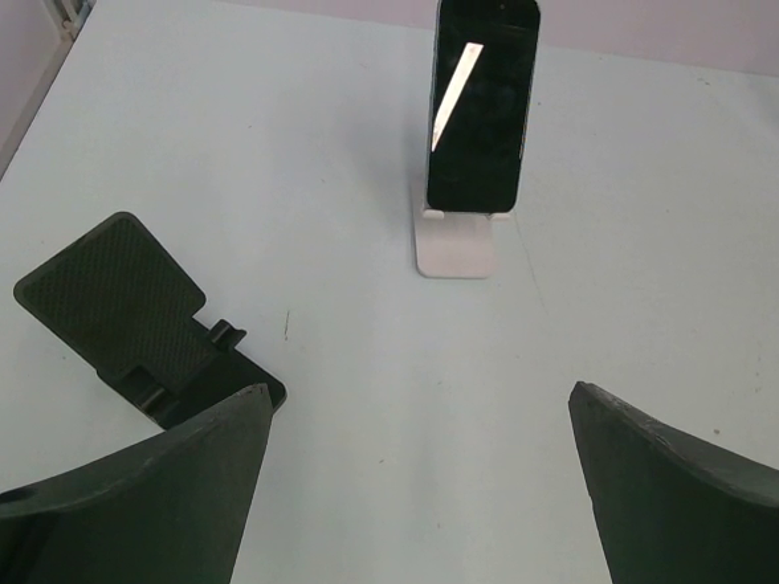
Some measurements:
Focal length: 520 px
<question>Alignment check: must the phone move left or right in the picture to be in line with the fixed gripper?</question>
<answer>Left</answer>
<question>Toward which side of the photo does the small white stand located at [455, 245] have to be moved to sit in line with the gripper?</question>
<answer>Left</answer>
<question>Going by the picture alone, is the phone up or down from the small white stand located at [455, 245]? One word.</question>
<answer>Up</answer>
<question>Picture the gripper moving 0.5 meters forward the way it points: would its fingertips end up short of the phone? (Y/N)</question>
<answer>N</answer>
